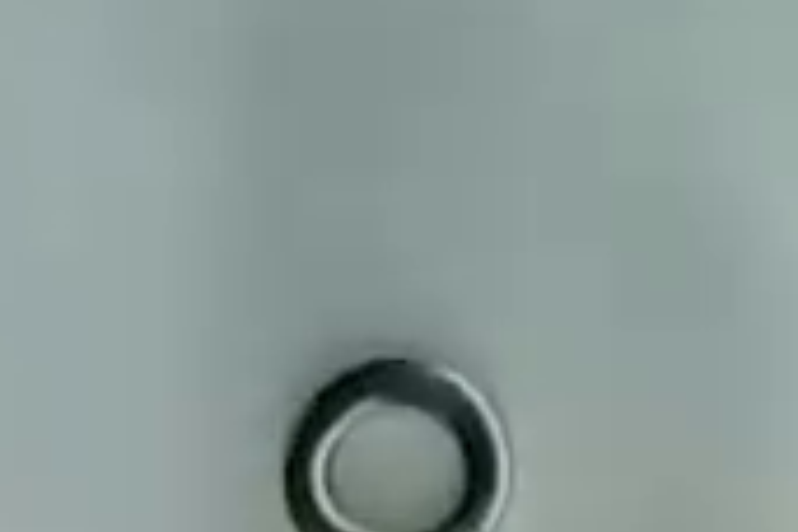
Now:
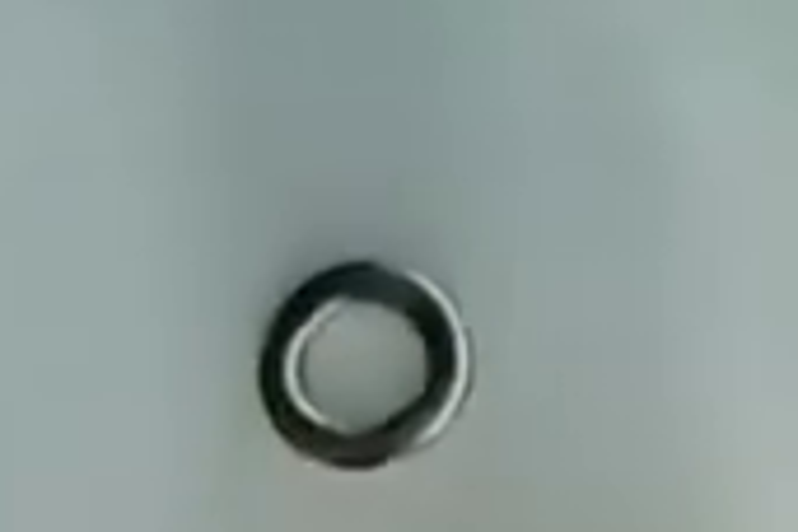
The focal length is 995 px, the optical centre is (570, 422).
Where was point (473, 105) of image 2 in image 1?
[530, 196]
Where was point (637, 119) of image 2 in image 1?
[703, 225]
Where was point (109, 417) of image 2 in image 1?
[123, 502]
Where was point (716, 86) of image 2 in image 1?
[789, 194]
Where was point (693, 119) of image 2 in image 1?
[762, 229]
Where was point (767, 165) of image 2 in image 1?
out of view
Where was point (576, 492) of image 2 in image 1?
out of view
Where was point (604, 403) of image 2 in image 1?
out of view
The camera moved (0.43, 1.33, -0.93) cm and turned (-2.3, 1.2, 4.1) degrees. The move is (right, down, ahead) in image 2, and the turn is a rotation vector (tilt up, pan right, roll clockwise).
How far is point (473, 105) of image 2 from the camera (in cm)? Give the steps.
Match in image 1: (530, 196)
Lens distortion: too large to triangulate
Depth ≈ 17.1 cm
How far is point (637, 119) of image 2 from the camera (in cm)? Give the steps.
Match in image 1: (703, 225)
Lens distortion: too large to triangulate
Depth ≈ 17.0 cm
